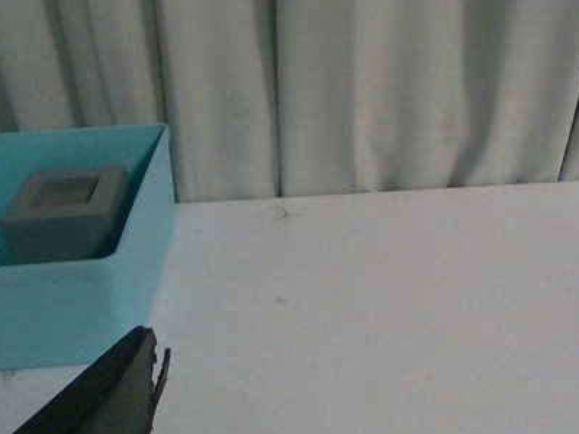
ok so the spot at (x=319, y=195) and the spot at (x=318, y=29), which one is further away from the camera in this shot the spot at (x=319, y=195)
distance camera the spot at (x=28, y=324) 17 inches
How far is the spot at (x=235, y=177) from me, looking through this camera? 25 inches
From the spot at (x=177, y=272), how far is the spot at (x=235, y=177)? 5 inches
